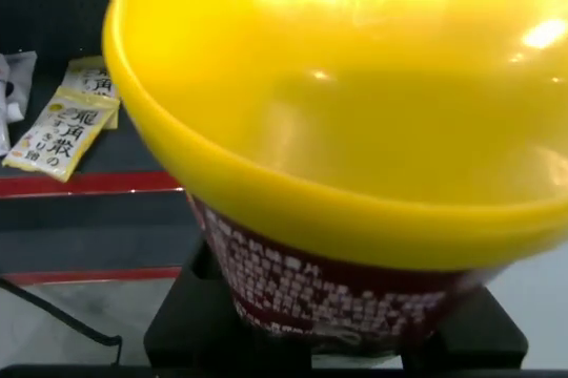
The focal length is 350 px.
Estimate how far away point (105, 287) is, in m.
1.025
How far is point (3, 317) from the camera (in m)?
0.969
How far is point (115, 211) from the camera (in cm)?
101.3
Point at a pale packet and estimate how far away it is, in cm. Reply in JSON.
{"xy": [47, 151], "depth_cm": 60.9}
